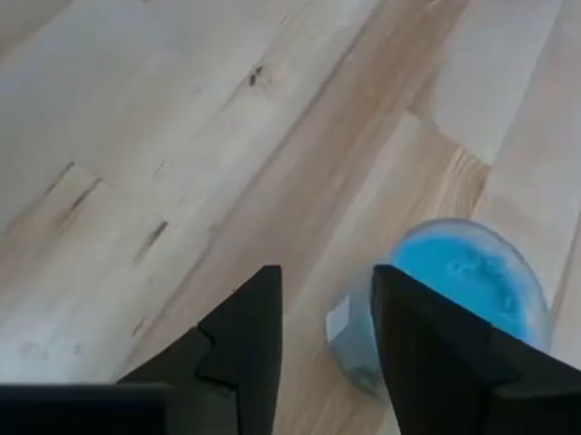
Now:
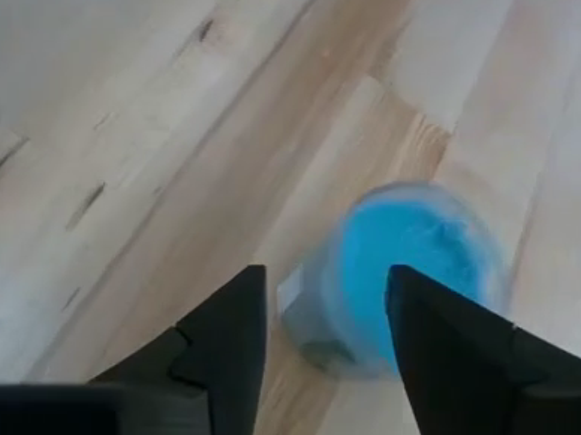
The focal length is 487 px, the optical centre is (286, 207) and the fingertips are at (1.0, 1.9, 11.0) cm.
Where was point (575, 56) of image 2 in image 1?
out of view
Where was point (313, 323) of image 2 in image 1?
[360, 351]
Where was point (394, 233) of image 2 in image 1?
[437, 268]
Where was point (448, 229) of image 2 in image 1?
[490, 263]
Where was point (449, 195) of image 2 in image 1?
[490, 229]
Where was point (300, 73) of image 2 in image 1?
[344, 113]
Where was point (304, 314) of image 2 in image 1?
[352, 342]
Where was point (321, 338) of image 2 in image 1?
[367, 365]
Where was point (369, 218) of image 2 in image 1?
[412, 254]
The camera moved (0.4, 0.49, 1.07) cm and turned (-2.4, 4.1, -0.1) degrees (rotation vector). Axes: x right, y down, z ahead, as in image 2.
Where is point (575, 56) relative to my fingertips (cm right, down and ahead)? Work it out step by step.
In image 1: out of view, so can't triangulate
Depth by eye ≈ 24.4 cm
Right of the camera ≈ 14.7 cm
Down from the camera ≈ -7.7 cm
Offset = (right, down, depth) − fingertips = (14.7, -7.7, 24.4) − (1.0, 1.9, 11.0) = (13.7, -9.6, 13.4) cm
Between the fingers? no
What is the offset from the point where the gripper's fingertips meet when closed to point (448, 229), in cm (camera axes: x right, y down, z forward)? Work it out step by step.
In image 1: (490, 263)
Lens distortion: small, but there's too little parallax to triangulate reliably
Depth by eye ≈ 13.6 cm
Right of the camera = (x − centre x) × depth / focal length = (448 − 286) × 13.6 / 487 = 4.5 cm
Down from the camera = (y − centre y) × depth / focal length = (229 − 207) × 13.6 / 487 = 0.6 cm
Offset = (right, down, depth) − fingertips = (4.5, 0.6, 13.6) − (1.0, 1.9, 11.0) = (3.5, -1.3, 2.6) cm
Between the fingers? no
